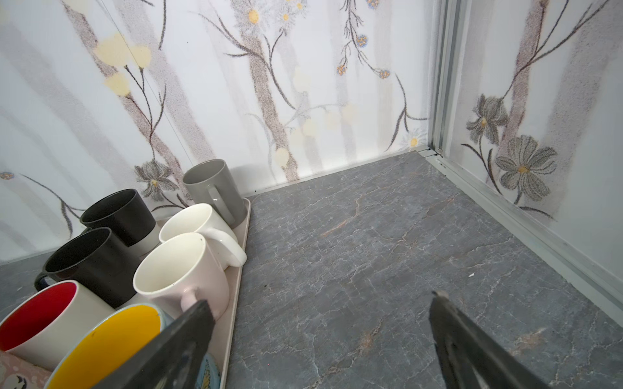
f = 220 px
the white mug @ (180,265) approach depth from fingertips (meters) = 0.165
TCP lateral offset to the white mug @ (180,265) (meters; use signs: + is right) = -0.190
